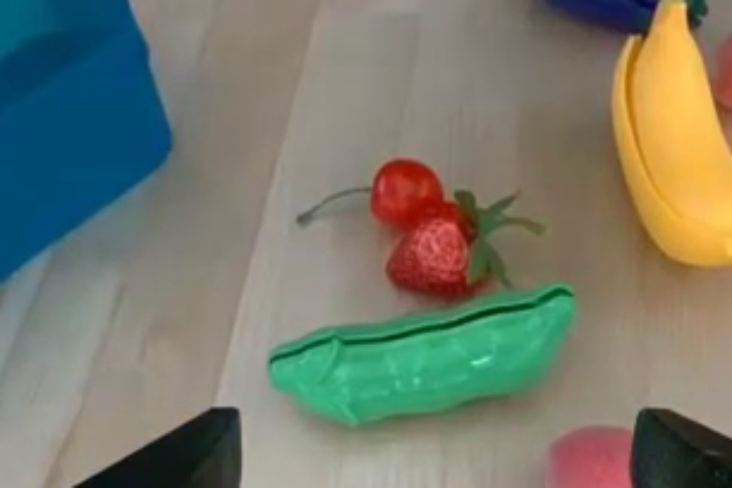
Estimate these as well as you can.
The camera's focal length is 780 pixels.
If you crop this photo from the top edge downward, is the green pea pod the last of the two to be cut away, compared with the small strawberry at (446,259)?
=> yes
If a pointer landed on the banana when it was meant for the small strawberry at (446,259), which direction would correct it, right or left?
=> left
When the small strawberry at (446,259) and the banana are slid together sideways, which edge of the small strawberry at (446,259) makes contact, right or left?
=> right
